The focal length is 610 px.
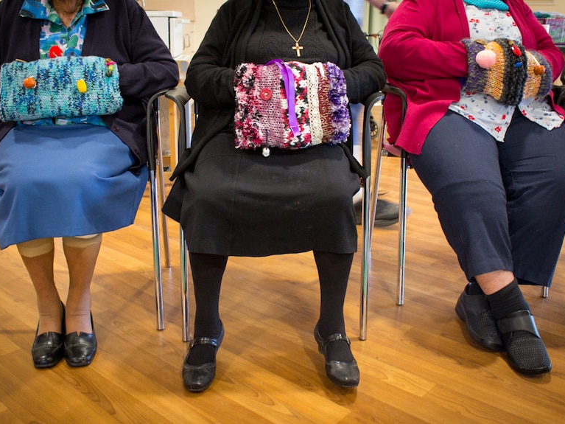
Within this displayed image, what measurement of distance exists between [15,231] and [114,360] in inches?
17.3

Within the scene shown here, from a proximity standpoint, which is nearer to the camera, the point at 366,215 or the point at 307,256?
the point at 366,215

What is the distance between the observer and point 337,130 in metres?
1.55

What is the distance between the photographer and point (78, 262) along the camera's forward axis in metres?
1.67

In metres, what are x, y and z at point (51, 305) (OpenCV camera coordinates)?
(-0.65, 0.26, 1.70)

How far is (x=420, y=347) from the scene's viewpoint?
1.75 m

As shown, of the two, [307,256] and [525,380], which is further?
[307,256]

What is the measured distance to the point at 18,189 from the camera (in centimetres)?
152

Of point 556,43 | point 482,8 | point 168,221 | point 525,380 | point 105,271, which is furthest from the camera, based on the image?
point 556,43

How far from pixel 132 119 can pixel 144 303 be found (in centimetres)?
63

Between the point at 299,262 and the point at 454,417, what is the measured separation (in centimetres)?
105

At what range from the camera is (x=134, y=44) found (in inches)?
71.1

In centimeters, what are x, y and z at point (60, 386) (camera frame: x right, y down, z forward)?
(-56, 44, 154)

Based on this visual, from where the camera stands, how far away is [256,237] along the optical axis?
4.95 feet

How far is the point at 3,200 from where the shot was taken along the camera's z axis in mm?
1553

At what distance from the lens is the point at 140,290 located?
213 cm

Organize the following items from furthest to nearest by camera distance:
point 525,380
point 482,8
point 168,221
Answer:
point 168,221 → point 482,8 → point 525,380

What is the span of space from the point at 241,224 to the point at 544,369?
2.85 feet

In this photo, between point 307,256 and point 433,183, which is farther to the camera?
point 307,256

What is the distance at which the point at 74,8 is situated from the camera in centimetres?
178

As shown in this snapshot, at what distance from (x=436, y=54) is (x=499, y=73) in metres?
0.18

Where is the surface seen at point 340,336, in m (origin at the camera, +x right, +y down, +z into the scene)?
(0.15, 0.33, 1.62)

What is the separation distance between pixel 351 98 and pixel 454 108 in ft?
1.26
